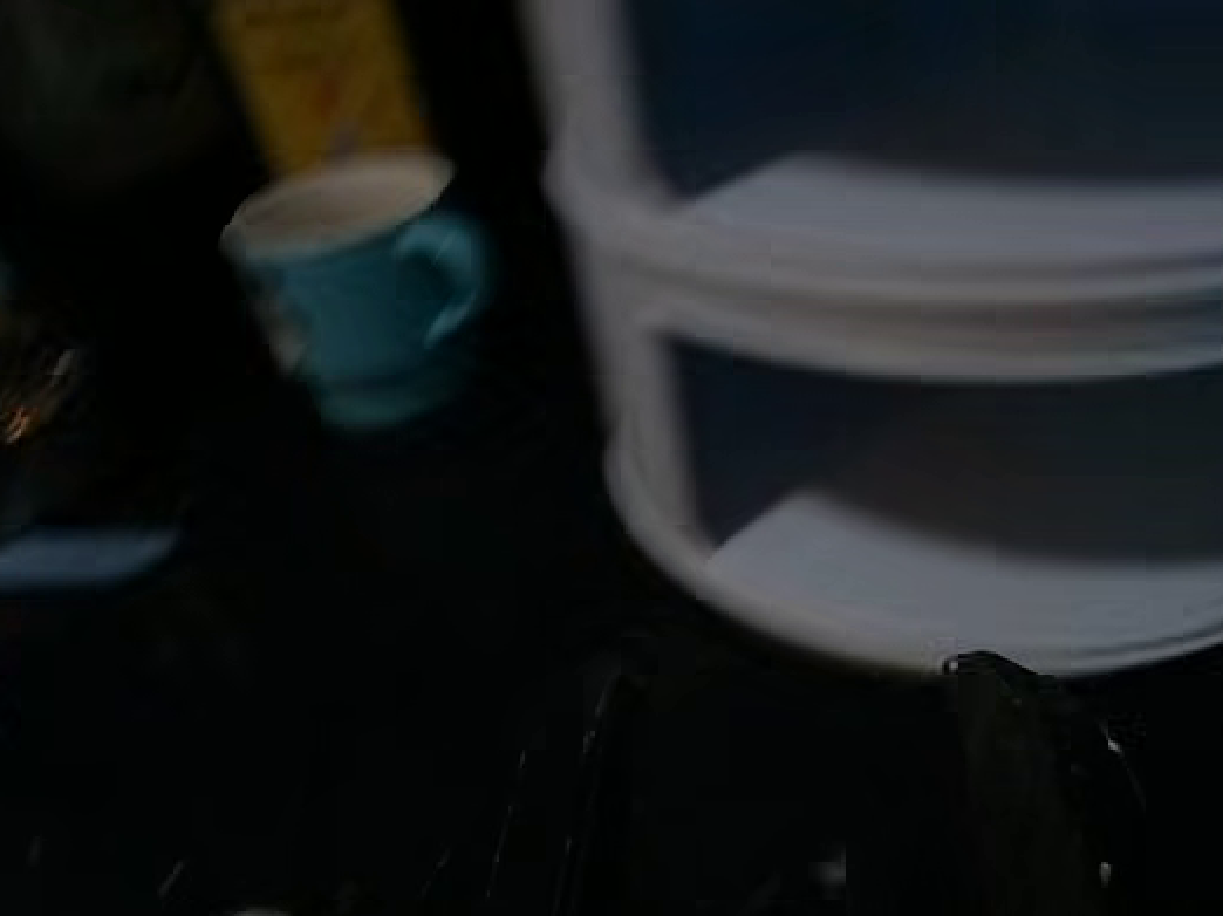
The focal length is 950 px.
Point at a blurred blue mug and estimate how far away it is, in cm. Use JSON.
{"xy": [366, 270], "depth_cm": 34.9}
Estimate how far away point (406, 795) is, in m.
0.248
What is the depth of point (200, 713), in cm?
28.0
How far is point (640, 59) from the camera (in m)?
0.193
